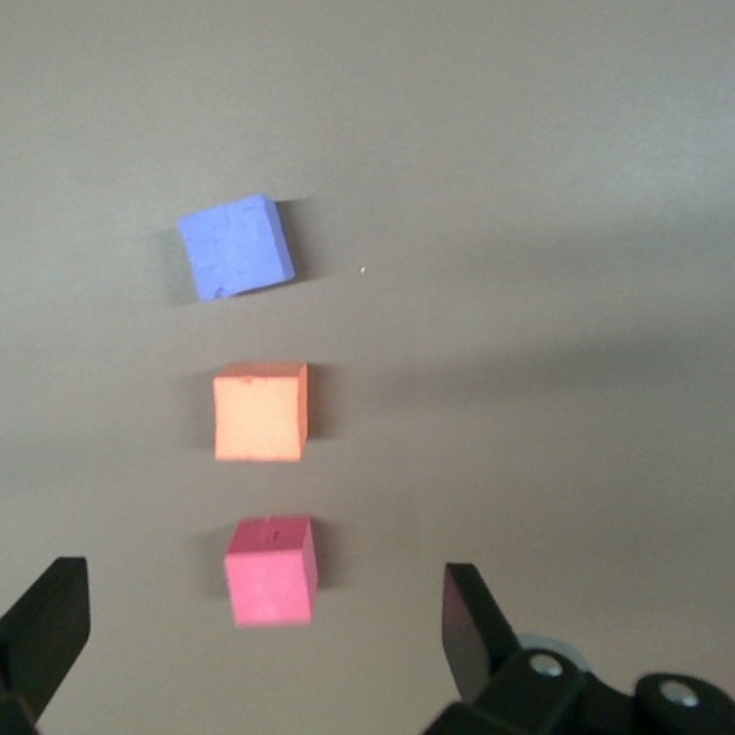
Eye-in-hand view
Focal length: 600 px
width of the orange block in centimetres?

6.7 cm.

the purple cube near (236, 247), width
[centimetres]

6.8 cm.

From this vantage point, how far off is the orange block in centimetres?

42.8 cm.

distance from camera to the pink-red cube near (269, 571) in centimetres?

45.0 cm.

